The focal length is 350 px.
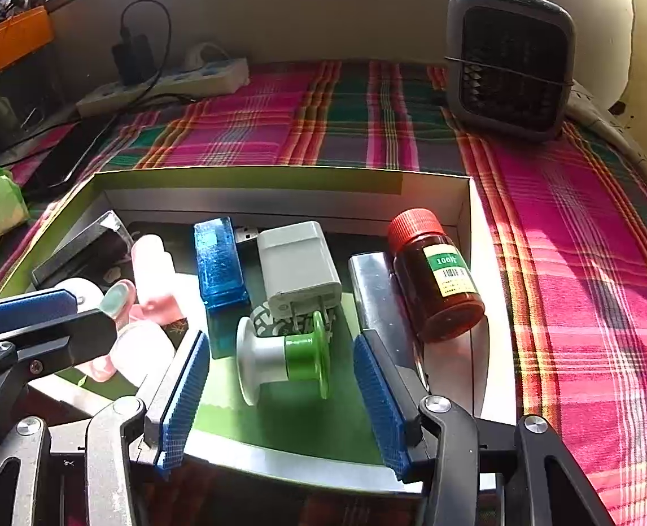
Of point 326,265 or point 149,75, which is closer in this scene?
point 326,265

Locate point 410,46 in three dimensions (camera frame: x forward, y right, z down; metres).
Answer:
(0.394, 0.126, -0.288)

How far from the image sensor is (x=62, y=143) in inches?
12.11

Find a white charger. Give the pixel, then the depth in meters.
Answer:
(298, 267), 0.153 meters

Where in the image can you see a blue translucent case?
(219,264)

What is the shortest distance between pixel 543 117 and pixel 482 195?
4.66 inches

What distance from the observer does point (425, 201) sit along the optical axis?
0.594ft

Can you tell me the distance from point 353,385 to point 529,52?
0.280 metres

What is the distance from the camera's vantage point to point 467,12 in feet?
0.689

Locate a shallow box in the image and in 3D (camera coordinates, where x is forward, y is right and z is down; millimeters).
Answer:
(281,179), at (186, -23, -45)

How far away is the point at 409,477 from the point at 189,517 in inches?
3.57

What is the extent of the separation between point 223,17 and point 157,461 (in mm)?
513

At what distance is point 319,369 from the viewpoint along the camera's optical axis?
0.121 meters

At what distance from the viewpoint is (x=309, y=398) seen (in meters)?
0.133

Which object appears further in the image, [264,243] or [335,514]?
[264,243]

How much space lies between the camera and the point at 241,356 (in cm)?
12.0

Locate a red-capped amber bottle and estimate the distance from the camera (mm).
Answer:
(436,273), 133 mm

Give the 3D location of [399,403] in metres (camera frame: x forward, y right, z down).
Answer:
(0.080, 0.020, 0.034)

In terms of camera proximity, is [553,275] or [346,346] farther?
[553,275]

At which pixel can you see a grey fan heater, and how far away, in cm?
(510, 61), 22.2 cm

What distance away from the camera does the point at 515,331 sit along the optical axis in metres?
0.149

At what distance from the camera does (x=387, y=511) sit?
102 mm
